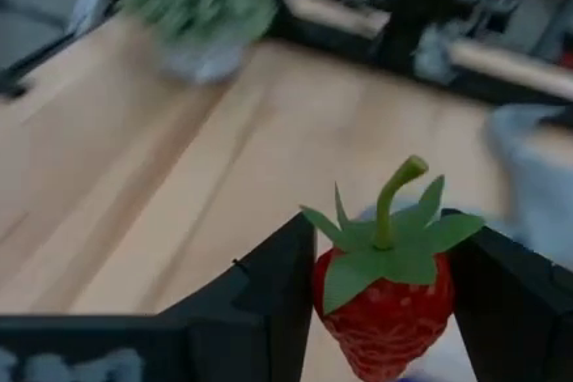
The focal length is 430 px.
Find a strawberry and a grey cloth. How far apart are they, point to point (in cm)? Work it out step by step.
Strawberry: at (382, 285), depth ≈ 8.1 cm
Grey cloth: at (572, 220), depth ≈ 37.6 cm
Offset in the image plane ≈ 20.5 cm
Depth offset = 37.6 - 8.1 = 29.5 cm
Total distance = √(offset in the image plane² + depth offset²) = √(20.5² + 29.5²) = 35.9 cm
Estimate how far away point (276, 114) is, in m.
0.46
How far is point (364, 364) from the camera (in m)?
0.09
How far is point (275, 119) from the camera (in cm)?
44.8
